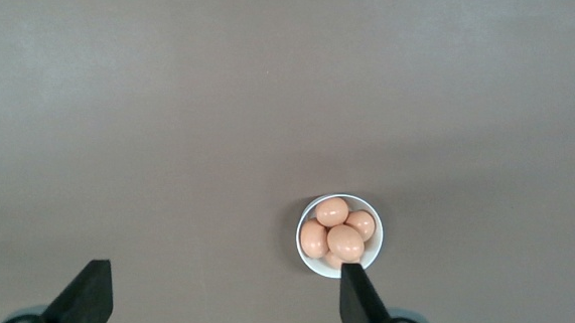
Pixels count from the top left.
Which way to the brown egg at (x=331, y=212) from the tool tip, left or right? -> right
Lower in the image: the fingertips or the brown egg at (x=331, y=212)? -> the fingertips
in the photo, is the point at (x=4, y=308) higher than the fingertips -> no
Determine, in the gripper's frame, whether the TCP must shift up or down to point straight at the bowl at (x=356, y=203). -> down
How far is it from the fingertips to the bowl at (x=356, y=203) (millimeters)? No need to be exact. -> 416 mm
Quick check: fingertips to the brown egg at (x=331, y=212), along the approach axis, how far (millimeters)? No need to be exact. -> 348 mm
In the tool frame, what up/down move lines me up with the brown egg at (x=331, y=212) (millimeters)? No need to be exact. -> down: 93 mm
